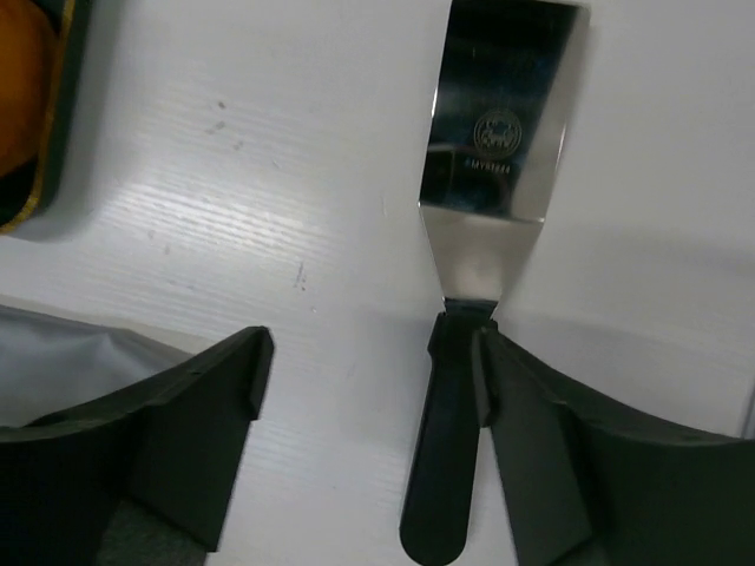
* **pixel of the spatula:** (x=496, y=177)
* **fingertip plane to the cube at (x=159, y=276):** can't see any cube
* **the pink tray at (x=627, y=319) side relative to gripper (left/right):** pink tray not visible
